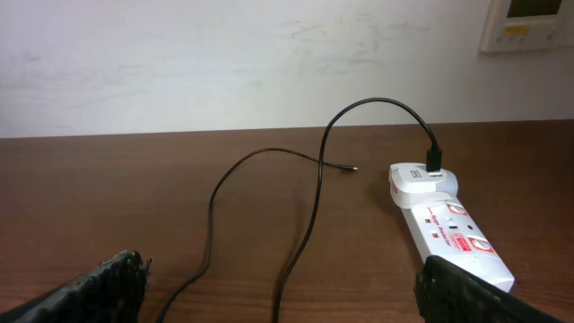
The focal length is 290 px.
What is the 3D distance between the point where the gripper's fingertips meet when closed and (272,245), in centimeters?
25.0

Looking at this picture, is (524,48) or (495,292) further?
(524,48)

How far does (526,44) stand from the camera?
0.52 m

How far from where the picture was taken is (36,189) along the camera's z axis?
1.546ft

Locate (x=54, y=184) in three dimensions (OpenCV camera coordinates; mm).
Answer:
(-385, 40, 482)

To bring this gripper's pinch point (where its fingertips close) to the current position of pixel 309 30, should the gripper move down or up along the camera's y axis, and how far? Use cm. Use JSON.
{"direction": "up", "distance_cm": 27.4}

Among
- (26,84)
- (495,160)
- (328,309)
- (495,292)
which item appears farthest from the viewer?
(26,84)

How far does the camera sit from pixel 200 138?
24.05 inches

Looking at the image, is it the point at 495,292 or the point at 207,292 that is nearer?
the point at 495,292

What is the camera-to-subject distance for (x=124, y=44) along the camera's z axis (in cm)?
55.9

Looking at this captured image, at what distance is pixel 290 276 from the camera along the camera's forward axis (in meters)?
0.30

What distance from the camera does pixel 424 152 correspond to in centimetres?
50.5

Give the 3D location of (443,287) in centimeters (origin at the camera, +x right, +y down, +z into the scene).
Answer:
(4.5, 3.6, 8.2)

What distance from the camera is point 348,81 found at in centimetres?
57.5

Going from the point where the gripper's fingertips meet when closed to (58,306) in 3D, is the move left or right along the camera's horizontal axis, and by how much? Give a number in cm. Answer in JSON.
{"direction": "left", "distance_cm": 4.7}

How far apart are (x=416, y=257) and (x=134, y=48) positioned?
0.60 meters

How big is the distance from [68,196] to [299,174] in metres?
0.36

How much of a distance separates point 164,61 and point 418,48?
48.8 cm

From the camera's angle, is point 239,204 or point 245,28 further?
point 245,28

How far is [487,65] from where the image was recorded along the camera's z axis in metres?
0.55

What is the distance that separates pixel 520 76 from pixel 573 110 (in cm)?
14.6

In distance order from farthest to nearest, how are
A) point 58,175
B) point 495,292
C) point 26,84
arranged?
point 26,84
point 58,175
point 495,292

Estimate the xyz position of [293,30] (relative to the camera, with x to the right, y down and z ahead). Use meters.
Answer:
(0.017, -0.238, 0.534)

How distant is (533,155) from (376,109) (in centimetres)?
27.2

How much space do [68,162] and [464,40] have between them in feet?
2.53

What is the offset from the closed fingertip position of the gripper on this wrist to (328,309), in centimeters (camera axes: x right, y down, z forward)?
(4.1, 10.1, 16.9)

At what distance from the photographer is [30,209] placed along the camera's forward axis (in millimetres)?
425
